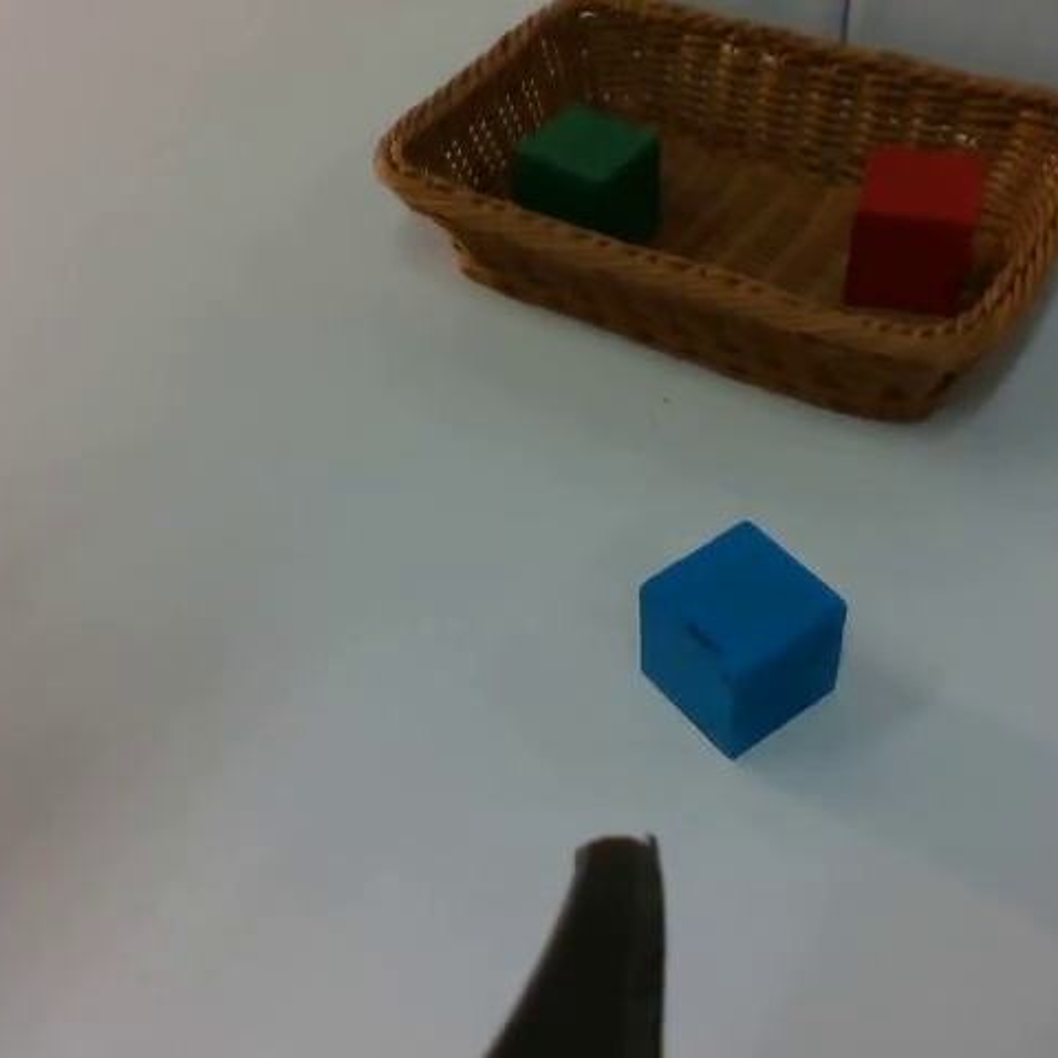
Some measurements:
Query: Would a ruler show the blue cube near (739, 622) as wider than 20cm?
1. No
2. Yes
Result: 1
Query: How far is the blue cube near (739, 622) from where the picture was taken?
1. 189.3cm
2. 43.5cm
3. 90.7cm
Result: 2
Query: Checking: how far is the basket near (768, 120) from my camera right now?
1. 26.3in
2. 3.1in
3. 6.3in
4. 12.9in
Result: 1
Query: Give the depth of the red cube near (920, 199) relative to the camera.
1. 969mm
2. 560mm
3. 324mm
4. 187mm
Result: 2
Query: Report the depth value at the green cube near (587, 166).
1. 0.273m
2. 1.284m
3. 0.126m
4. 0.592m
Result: 4
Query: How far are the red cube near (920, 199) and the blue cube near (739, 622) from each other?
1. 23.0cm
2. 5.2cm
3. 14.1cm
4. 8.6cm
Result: 1
